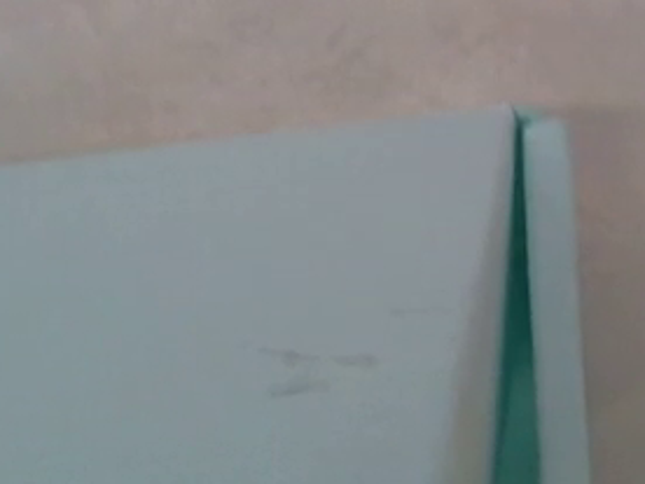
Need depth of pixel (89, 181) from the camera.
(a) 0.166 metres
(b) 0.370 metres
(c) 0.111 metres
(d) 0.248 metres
a
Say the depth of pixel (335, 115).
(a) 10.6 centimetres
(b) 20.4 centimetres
b
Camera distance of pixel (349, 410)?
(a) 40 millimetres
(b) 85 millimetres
b
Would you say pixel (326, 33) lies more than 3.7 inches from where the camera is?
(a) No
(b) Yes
b
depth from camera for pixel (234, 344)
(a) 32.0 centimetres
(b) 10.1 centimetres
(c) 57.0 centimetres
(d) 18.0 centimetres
b
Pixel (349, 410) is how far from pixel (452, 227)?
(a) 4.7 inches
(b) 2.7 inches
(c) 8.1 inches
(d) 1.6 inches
d
